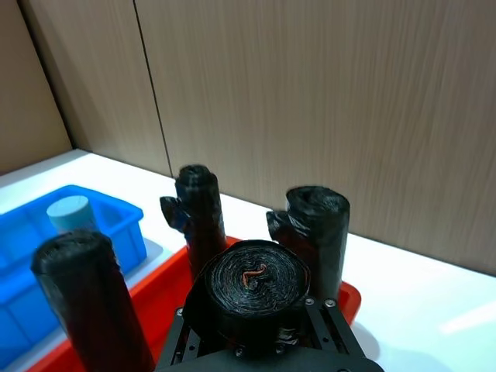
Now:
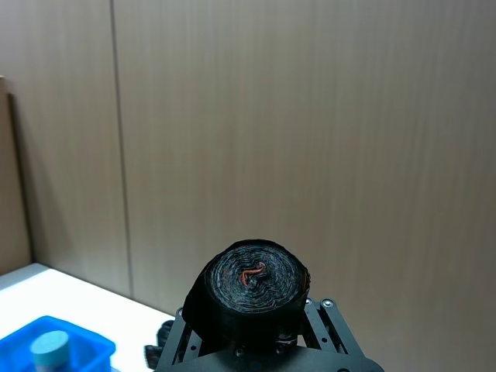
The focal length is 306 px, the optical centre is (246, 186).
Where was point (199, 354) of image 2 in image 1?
on the gripper
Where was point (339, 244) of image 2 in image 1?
[465, 43]
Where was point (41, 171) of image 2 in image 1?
[54, 37]
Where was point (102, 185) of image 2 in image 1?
[117, 37]
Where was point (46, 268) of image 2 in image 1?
[86, 153]
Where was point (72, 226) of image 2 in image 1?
[99, 101]
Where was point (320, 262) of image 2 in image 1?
[425, 83]
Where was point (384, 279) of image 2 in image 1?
out of view
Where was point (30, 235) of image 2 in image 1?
[65, 119]
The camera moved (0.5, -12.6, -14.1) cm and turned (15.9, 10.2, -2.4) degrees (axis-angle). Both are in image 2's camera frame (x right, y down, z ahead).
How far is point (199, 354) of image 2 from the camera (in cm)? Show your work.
Match in image 1: it moves with the camera, so can't triangulate
Depth by eye: about 12.2 cm
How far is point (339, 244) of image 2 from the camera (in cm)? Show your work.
Match in image 1: (465, 43)
Lens distortion: small
With the camera's turn undone = (465, 43) rotated by (-15.9, -10.2, 2.4) degrees = (382, 152)
Parallax in y = 152 - 244 = -92 px
Pixels from centre = 152 - 186 = -34 px
Depth = (focal length * move down - pixels from centre * move ahead) / parallax = (306 * (-12.6) - (-34) * (-14.1)) / (-92) = (-3855.6 - 479.4) / (-92) = -4335 / (-92) = 47.1 cm
